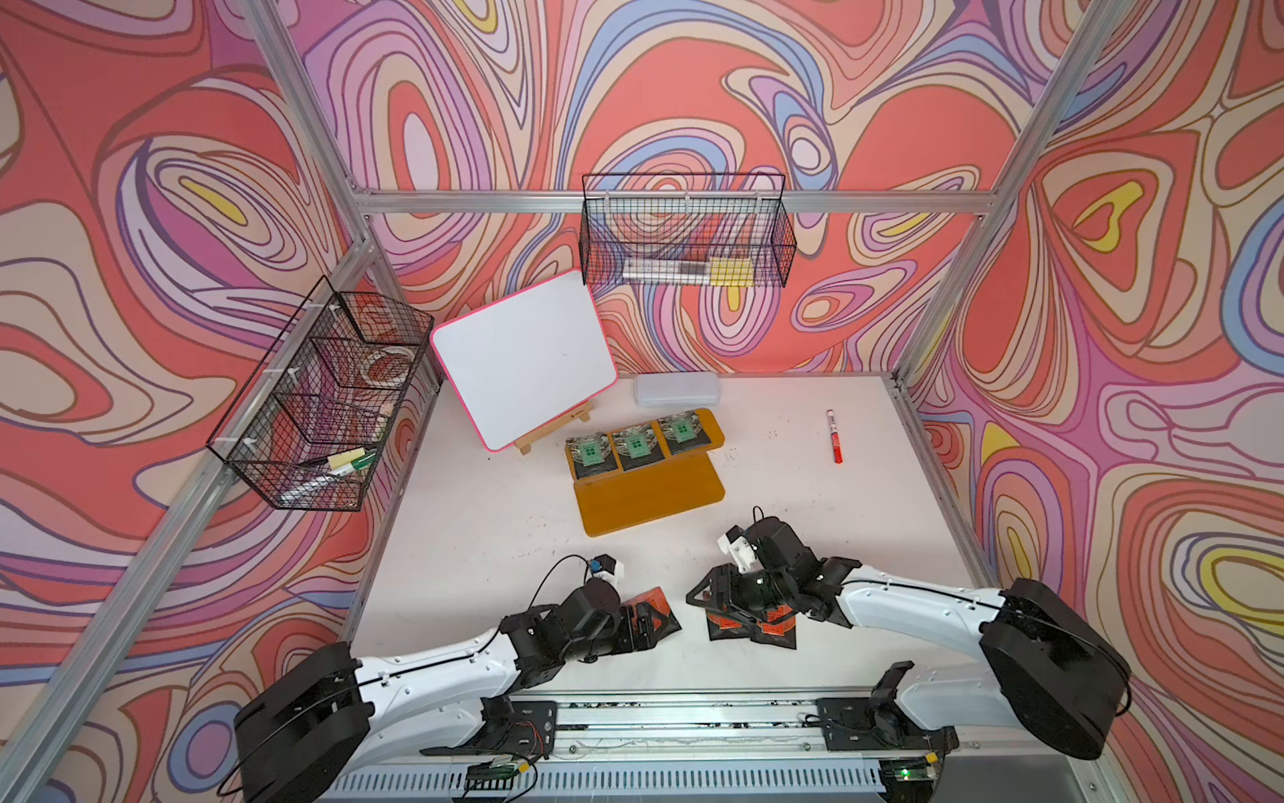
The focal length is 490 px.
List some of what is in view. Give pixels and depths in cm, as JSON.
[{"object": "white plastic pencil case", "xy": [653, 389], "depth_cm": 120.1}, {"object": "tape roll in basket", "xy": [380, 367], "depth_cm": 88.9}, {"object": "wooden whiteboard easel stand", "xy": [523, 444], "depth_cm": 103.7}, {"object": "pink framed whiteboard", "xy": [555, 354], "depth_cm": 104.5}, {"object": "yellow sticky notes block", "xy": [729, 267], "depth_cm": 92.2}, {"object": "yellow wooden two-tier shelf", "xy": [622, 491], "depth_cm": 101.6}]
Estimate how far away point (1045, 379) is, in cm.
81.3
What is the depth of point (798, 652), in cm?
82.7
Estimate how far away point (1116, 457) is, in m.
0.689
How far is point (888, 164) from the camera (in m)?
0.890
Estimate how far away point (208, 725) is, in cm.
62.0
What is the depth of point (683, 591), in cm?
88.8
